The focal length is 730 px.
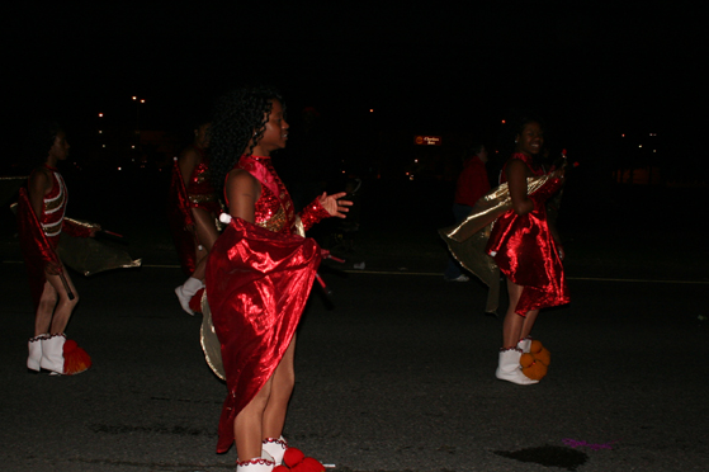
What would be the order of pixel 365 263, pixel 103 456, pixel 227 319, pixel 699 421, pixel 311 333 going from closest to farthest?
pixel 227 319
pixel 103 456
pixel 699 421
pixel 311 333
pixel 365 263

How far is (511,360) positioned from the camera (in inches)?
201

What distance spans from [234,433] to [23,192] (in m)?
2.82

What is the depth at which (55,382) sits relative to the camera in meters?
4.92

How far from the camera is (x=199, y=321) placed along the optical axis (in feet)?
22.4

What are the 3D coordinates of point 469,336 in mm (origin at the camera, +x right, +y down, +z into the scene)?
(1039, 912, 6535)

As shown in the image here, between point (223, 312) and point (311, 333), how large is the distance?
11.5 feet

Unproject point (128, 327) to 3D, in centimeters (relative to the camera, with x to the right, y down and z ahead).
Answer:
(-205, 84, 655)

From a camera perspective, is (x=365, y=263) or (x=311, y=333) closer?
(x=311, y=333)

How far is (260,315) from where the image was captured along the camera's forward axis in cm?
305

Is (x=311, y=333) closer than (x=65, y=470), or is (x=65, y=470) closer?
(x=65, y=470)

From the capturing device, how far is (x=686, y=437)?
4152mm

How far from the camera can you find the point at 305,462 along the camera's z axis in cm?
322

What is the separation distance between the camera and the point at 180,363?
5458 mm

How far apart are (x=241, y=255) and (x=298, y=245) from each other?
0.81 ft

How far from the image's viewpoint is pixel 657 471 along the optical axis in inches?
144

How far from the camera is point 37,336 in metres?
5.05

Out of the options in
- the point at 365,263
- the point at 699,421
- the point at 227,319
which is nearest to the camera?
the point at 227,319

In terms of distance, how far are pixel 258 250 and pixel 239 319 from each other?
31 centimetres

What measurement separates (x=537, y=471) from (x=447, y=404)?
109 cm

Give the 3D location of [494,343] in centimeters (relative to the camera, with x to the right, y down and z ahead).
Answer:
(121, 93, 629)

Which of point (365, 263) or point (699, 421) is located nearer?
point (699, 421)

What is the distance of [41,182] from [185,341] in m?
1.87
